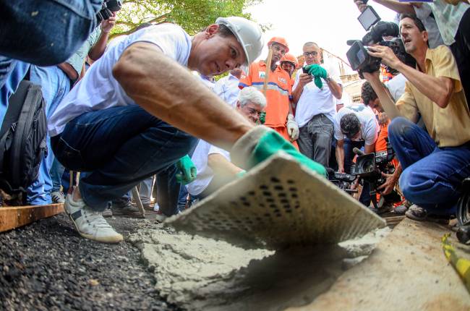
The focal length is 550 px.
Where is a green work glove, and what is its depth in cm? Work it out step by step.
Location: (267, 148)
Endpoints: (235, 143), (324, 167)
Size in the image = sqrt((324 - 235)^2 + (167 - 143)^2) = 92 px
True size: about 22.6 cm
Distance = focal length * true size / size in the image = 550 * 22.6 / 92 = 135.1 cm
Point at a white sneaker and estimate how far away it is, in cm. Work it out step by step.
Location: (90, 222)
Endpoints: (65, 202), (118, 242)
Size in the image = sqrt((118 - 65)^2 + (242 - 202)^2) = 66 px
True size: about 26.5 cm
Distance = focal length * true size / size in the image = 550 * 26.5 / 66 = 220.8 cm
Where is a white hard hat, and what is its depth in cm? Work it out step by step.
Location: (245, 36)
Endpoints: (231, 16), (259, 55)
Size in the image = sqrt((259 - 231)^2 + (55 - 16)^2) = 48 px
True size: about 19.8 cm
Distance = focal length * true size / size in the image = 550 * 19.8 / 48 = 226.9 cm
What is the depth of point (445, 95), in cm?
248.2
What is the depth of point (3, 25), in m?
1.346
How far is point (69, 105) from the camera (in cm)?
220.3
